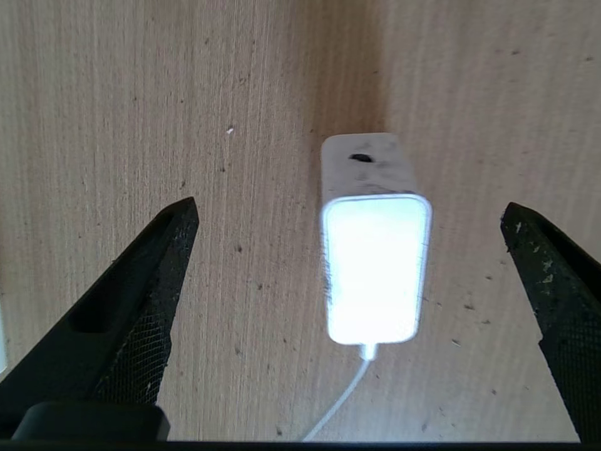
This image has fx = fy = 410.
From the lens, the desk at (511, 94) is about 151 millimetres away.
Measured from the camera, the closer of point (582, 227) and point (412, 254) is point (412, 254).
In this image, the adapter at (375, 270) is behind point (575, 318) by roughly 22 millimetres.
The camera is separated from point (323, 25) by 148 millimetres.
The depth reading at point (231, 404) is 189 millimetres.
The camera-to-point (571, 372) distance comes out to 80 millimetres.
